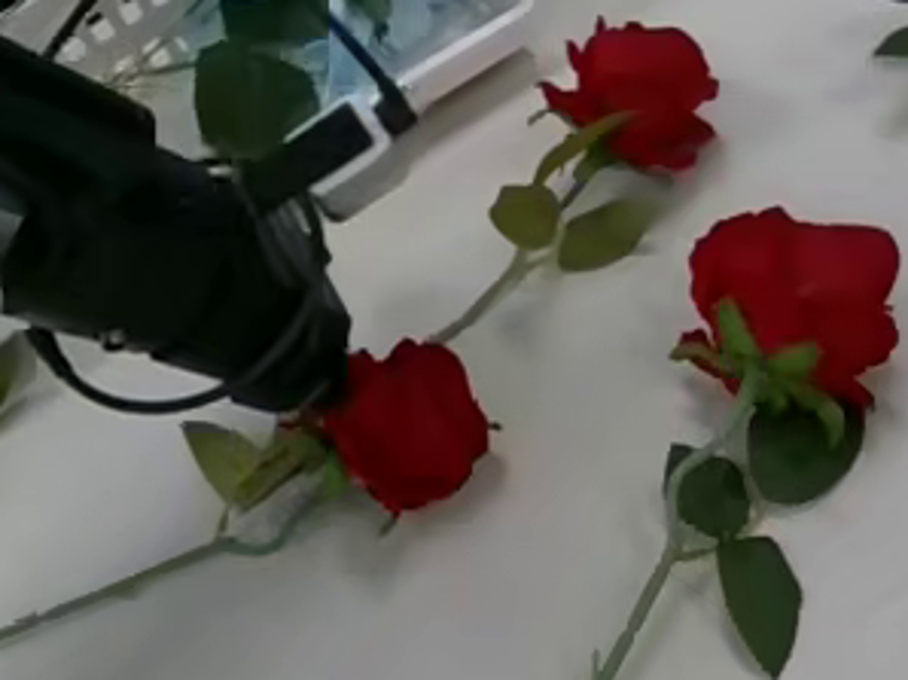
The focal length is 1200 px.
To move the red rose at pixel 659,83 farther from the frame's centre, would a left or right pan of the camera help?
Answer: left
If you had to point to where the dark leaf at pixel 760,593 isn't, would you point right or left of centre?
Answer: left
Printing this photo line by line beginning at the top, would the bloom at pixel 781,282 start printing earlier than the red rose at pixel 659,83?
Answer: no
